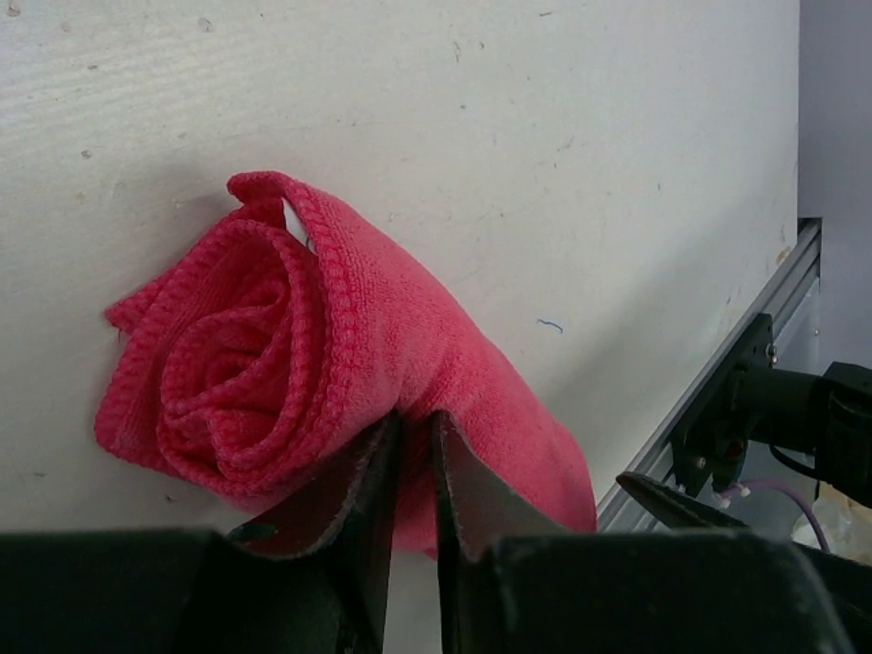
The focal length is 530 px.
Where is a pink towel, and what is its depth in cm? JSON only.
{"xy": [267, 348], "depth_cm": 12.1}
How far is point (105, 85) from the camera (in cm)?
12.8
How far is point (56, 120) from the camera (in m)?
0.12
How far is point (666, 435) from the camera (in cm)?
38.5
